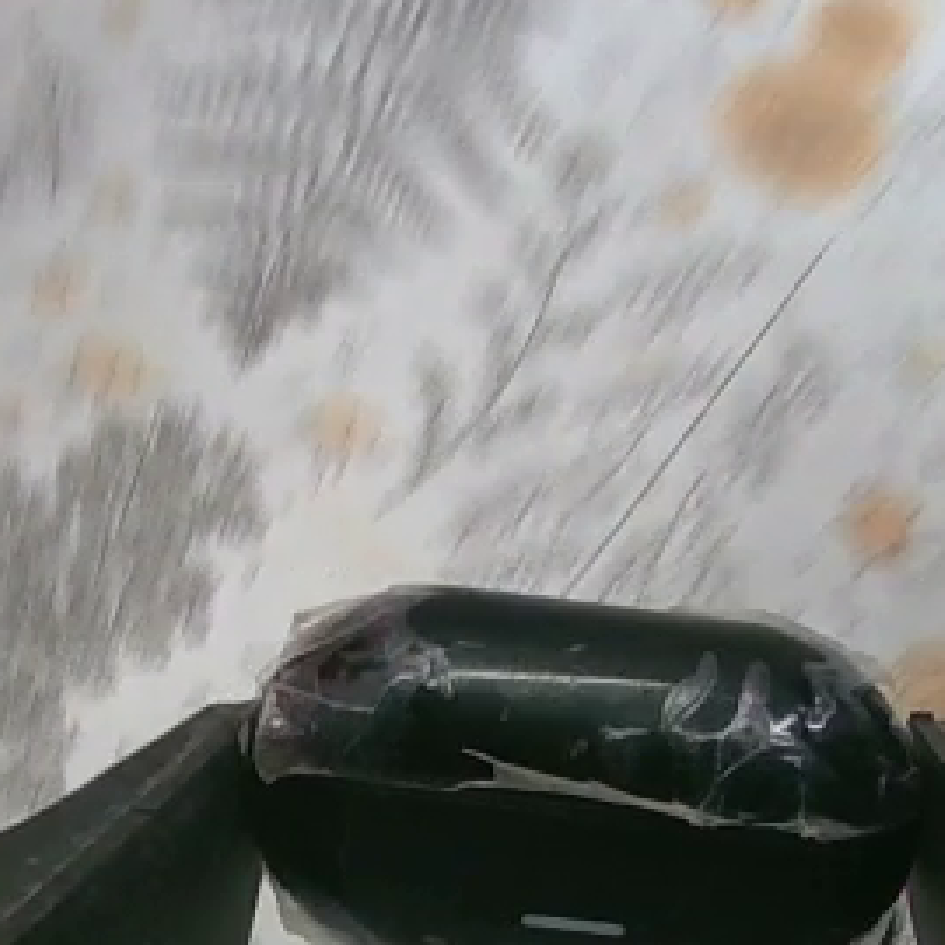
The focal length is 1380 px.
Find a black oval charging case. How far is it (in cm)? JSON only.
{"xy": [544, 785], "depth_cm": 12.3}
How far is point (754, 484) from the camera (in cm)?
33.6
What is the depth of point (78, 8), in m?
0.374
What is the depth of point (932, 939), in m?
0.137
